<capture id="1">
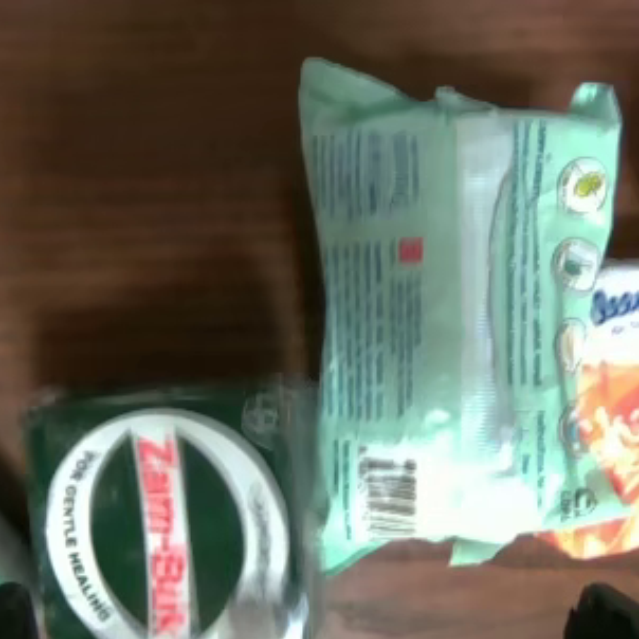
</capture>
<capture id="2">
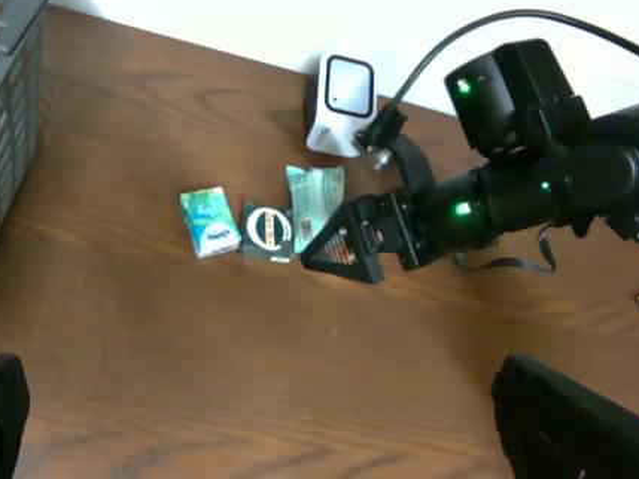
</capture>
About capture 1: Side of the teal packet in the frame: right.
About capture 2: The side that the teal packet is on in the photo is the left.
